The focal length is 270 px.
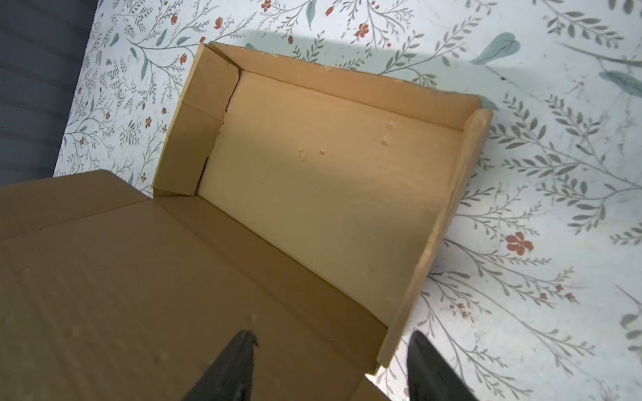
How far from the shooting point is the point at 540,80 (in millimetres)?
181

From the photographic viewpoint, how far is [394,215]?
22.3 centimetres

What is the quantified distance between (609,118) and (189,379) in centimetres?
27.8

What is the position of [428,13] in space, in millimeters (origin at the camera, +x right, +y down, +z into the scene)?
(92, -149, 223)

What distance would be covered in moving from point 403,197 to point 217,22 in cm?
32.9

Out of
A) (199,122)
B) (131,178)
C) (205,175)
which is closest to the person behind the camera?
(199,122)

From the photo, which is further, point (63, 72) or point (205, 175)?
point (63, 72)

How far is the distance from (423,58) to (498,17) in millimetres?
57

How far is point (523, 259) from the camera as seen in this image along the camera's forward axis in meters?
0.179

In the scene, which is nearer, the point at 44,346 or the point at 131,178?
the point at 44,346

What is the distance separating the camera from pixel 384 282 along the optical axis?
8.76 inches

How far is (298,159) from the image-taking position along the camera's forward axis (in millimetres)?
275

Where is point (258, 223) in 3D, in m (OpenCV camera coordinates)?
(-0.066, 0.022, 0.293)

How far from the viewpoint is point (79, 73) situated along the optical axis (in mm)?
581

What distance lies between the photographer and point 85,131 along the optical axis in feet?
1.690

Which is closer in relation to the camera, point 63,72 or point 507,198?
point 507,198

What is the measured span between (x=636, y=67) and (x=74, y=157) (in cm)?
75.3

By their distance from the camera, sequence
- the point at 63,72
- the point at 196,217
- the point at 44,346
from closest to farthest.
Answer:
the point at 44,346 < the point at 196,217 < the point at 63,72

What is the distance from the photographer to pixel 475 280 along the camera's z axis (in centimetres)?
19.2

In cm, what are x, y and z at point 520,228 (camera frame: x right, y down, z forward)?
(13.6, 1.8, 18.1)

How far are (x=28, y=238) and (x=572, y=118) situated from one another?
0.366 meters

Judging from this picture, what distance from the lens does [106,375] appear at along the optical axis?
5.32 inches

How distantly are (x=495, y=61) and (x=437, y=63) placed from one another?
0.042 metres
